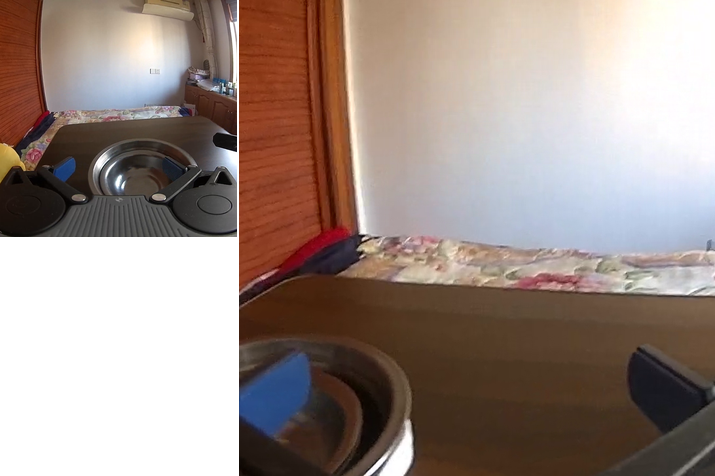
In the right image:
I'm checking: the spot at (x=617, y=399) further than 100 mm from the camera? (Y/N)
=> Y
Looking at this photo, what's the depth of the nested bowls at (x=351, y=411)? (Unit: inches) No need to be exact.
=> 9 in
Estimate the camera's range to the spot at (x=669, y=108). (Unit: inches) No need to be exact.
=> 76 in
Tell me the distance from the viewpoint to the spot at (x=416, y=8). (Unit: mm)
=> 2183 mm
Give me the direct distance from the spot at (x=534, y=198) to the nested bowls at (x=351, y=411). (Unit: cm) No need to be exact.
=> 206 cm
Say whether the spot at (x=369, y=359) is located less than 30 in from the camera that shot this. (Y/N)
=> Y
